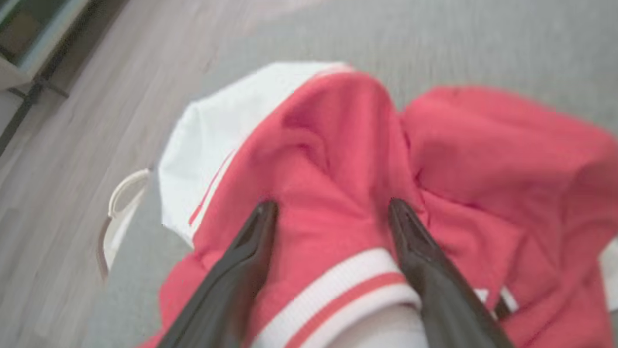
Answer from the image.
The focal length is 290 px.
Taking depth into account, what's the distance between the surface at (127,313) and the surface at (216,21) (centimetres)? 113.9 centimetres
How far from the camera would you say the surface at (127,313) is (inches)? 7.0 inches
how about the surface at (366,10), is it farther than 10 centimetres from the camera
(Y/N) Y
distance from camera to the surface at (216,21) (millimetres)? 1087 millimetres
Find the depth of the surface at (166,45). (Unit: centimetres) 116.1 centimetres
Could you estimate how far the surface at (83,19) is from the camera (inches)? 67.3 inches
